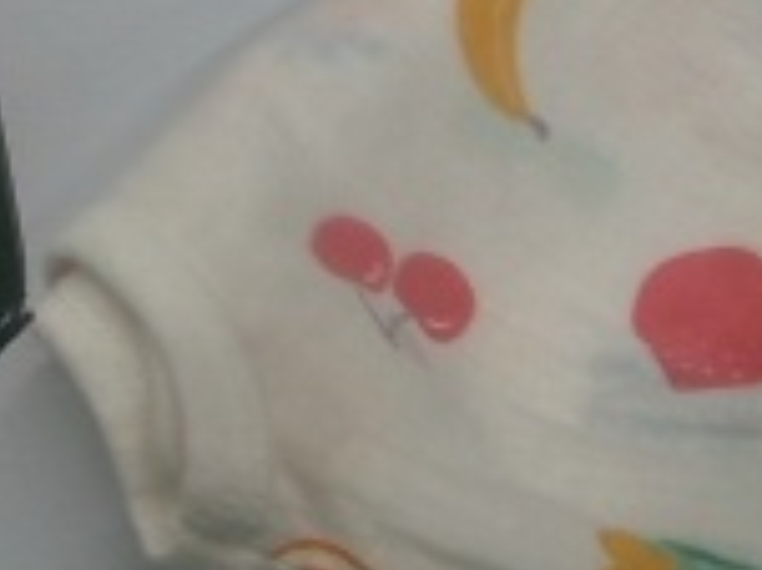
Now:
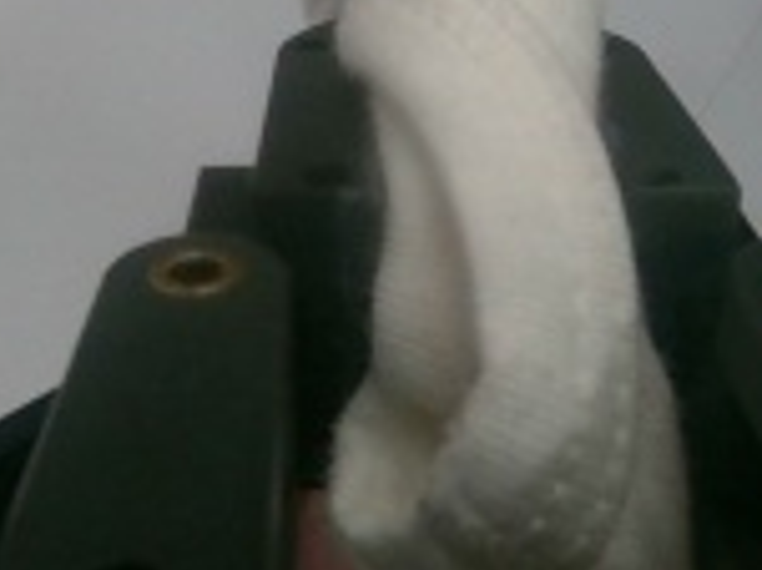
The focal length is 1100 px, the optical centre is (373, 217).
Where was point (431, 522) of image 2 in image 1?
moved
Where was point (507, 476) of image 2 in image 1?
moved
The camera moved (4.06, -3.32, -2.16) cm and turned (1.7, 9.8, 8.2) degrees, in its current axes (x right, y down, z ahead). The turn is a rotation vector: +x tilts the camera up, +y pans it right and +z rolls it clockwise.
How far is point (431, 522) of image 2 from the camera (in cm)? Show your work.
In image 1: it moved, so can't triangulate
Estimated depth ≈ 7.6 cm
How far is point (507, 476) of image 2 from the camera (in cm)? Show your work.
In image 1: it moved, so can't triangulate
Estimated depth ≈ 7.3 cm
